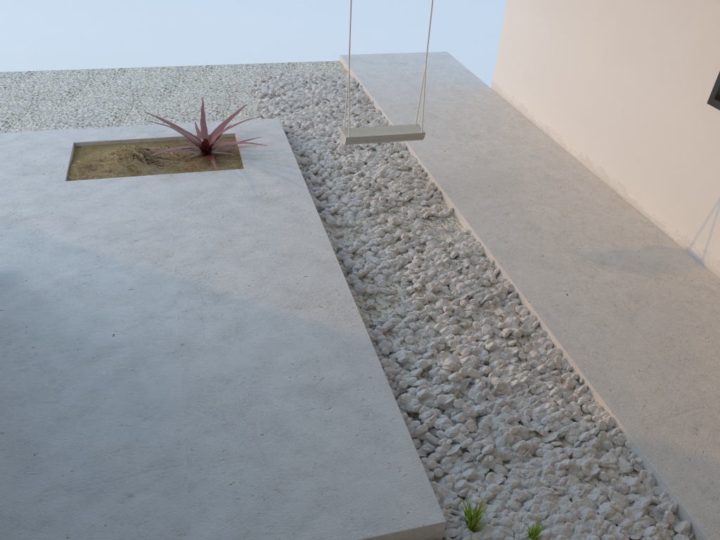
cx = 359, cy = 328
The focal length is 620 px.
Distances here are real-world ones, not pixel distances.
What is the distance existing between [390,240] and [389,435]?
1.47 metres

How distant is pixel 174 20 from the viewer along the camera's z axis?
358 inches

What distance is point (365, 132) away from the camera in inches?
136

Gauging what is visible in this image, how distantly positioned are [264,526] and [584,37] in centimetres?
368

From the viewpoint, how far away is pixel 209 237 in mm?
3165

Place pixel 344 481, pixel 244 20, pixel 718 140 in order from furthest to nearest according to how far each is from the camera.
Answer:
pixel 244 20 > pixel 718 140 > pixel 344 481

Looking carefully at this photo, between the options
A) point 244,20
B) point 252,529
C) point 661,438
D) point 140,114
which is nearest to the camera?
point 252,529

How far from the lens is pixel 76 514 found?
1.91 meters

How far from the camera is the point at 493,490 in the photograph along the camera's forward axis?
2124mm

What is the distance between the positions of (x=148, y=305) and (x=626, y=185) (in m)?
2.88

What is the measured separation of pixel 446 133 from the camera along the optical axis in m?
4.50

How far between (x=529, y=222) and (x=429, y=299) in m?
0.96

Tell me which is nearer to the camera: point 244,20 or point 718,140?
point 718,140

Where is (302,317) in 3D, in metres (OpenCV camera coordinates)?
(-0.25, -0.05, 2.70)

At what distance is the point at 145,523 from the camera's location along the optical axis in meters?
1.89

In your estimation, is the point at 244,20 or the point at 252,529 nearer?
the point at 252,529

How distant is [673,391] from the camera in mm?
2531

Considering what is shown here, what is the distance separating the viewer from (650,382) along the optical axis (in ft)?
8.42

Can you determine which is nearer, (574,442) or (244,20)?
(574,442)

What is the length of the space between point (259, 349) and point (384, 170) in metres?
1.97

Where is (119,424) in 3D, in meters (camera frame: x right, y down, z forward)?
(-0.85, 0.34, 2.19)

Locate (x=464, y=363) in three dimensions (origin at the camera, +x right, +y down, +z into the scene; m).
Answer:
(0.44, 0.15, 2.62)

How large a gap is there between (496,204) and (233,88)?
2.70m
